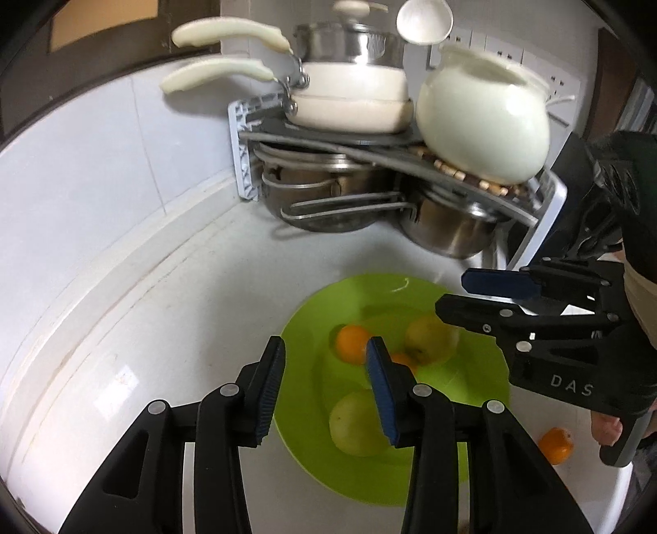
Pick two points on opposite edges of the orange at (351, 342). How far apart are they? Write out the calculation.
True size ≈ 3.2 cm
Opposite edges: (346, 362), (357, 325)
Apparent size = sqrt((357 - 346)^2 + (362 - 325)^2) = 39 px
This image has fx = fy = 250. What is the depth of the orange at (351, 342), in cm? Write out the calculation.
Depth = focal length * true size / apparent size = 250 * 3.2 / 39 = 20.5 cm
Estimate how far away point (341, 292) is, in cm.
24.8
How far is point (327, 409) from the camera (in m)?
0.182
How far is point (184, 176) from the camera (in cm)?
28.5
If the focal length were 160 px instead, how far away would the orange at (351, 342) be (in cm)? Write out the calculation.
Depth = focal length * true size / apparent size = 160 * 3.2 / 39 = 13.1 cm
